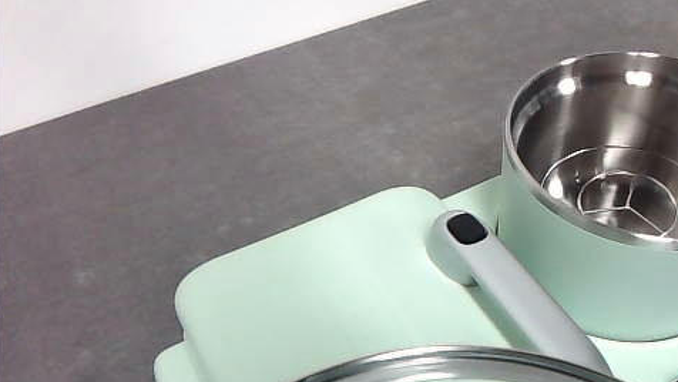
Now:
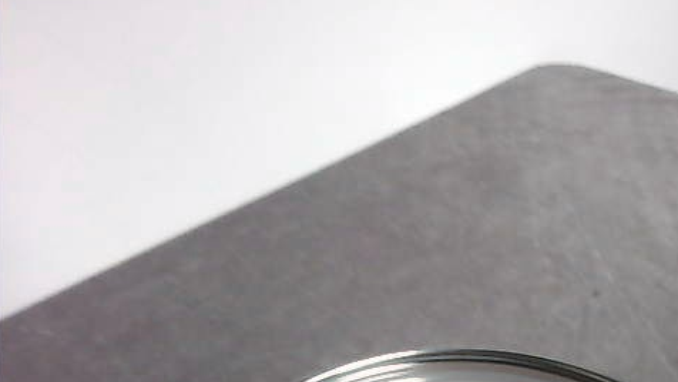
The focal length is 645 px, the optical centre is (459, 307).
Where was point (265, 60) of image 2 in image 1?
out of view
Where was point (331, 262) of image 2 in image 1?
[554, 29]
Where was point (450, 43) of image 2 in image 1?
out of view
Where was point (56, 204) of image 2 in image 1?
out of view
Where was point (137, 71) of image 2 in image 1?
out of view
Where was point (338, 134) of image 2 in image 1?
out of view
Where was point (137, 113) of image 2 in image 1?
out of view
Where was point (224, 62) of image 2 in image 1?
out of view
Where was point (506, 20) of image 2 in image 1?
out of view
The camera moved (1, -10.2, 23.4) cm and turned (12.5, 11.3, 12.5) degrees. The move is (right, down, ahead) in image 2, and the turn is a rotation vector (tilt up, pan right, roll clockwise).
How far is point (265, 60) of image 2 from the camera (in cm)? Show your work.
In image 1: out of view, so can't triangulate
Depth ≈ 51.2 cm
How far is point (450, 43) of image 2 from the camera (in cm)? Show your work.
In image 1: out of view, so can't triangulate
Depth ≈ 66.7 cm
